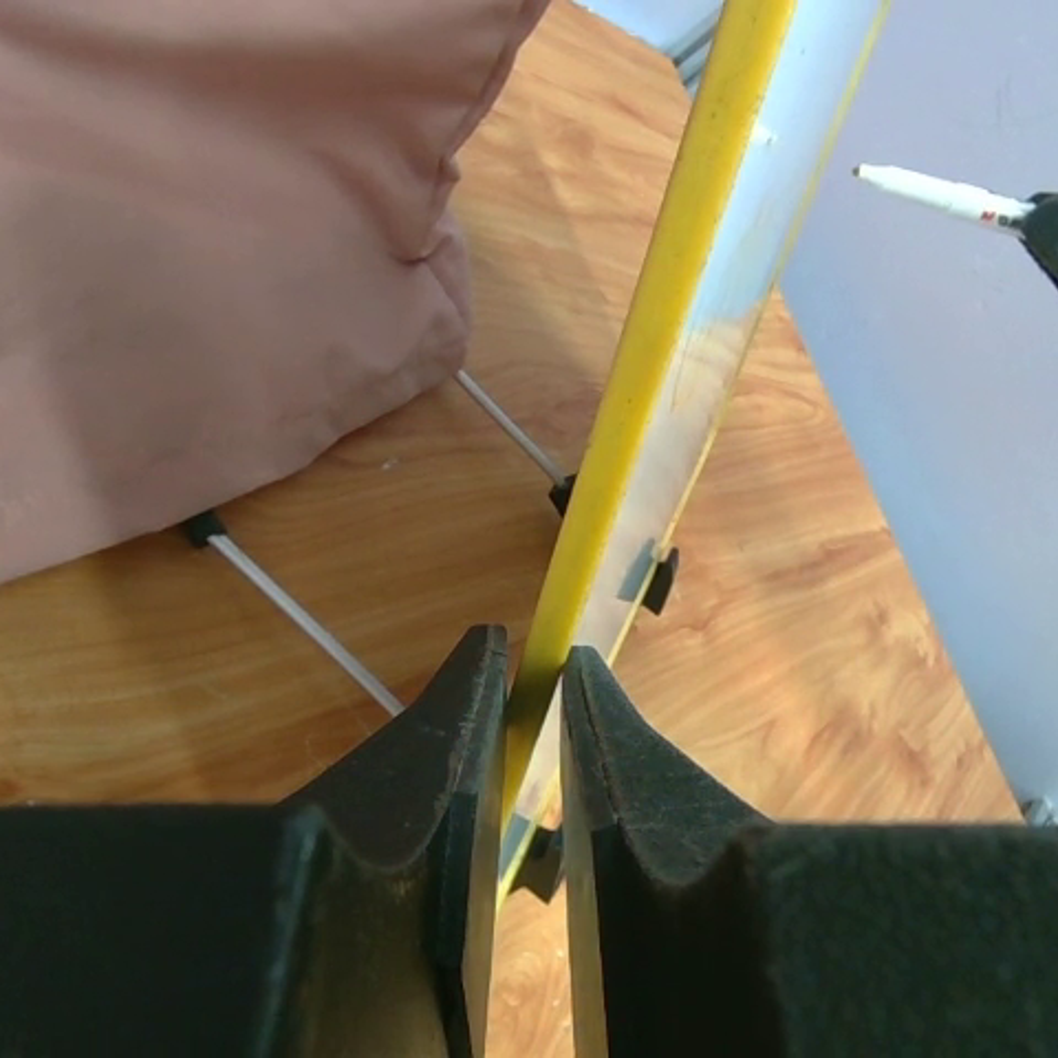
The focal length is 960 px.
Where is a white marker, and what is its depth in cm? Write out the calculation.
Position in the image: (964, 199)
Endpoints: (857, 166), (1021, 218)
Apparent span = sqrt((1021 - 857)^2 + (218 - 166)^2) = 172 px
True span ≈ 5.0 cm
Distance = focal length * true span / apparent span = 960 * 5.0 / 172 = 27.9 cm
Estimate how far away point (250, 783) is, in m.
0.264
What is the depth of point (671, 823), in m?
0.078
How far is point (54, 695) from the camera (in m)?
0.234
